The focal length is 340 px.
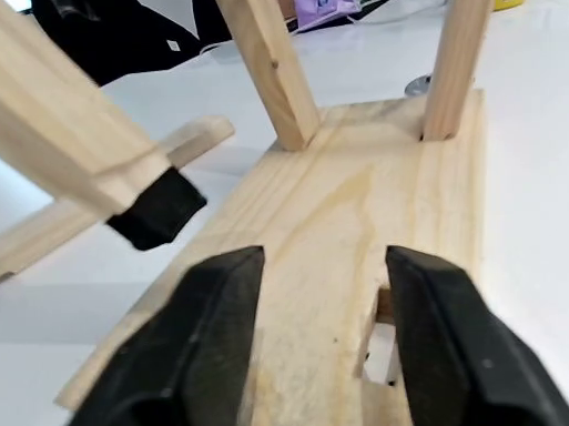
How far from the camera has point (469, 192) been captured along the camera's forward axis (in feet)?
0.491

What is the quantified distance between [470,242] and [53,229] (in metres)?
0.286

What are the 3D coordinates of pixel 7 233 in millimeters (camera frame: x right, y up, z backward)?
(-204, -16, -267)

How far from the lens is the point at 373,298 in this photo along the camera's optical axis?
118 millimetres

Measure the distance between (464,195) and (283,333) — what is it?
0.334 ft

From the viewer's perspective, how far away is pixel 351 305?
118mm

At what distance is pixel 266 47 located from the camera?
0.651 ft

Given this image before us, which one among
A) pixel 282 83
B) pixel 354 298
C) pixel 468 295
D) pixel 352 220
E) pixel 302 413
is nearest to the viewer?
pixel 468 295

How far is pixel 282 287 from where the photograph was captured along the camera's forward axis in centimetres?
13.4

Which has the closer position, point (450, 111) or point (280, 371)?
point (280, 371)

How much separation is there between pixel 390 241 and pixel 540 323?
0.063 meters

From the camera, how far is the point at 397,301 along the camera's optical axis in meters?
0.086

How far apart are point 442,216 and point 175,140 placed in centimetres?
26.4

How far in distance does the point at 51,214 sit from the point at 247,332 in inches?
10.20

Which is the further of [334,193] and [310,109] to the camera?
[310,109]

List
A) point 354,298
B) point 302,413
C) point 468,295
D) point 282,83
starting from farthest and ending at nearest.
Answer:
point 282,83 → point 354,298 → point 302,413 → point 468,295

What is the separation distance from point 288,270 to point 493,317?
9.2cm

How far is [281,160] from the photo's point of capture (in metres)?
0.226

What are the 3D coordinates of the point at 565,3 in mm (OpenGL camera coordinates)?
(335, 250, -394)

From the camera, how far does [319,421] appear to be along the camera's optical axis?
0.090 m

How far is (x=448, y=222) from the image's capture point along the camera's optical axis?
13.8cm

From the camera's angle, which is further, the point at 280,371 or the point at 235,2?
the point at 235,2

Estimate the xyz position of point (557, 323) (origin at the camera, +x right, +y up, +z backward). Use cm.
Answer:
(10.1, -4.0, -11.3)
